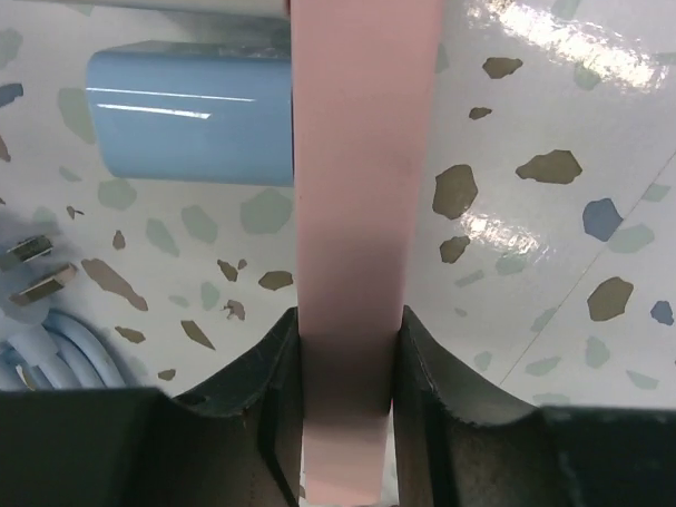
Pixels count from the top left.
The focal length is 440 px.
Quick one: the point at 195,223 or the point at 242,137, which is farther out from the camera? The point at 195,223.
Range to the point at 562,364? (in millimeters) About 170 mm.
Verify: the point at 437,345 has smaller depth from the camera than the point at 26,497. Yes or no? No.
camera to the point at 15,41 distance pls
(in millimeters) About 143 mm.
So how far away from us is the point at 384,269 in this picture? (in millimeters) About 104 mm.
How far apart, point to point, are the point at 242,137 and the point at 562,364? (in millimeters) About 151 mm.
